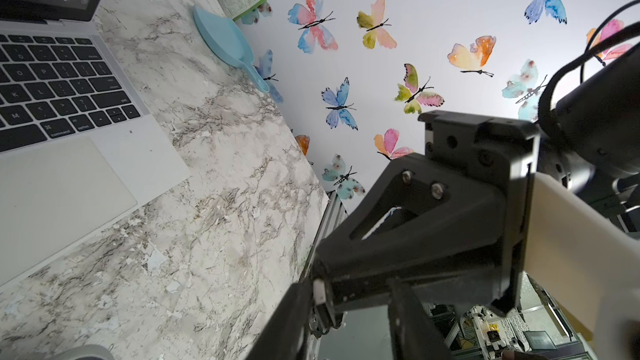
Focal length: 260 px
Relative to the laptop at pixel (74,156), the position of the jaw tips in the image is lower.
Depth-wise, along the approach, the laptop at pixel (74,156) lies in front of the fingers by 7in.
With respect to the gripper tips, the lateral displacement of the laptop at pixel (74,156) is 11in left.
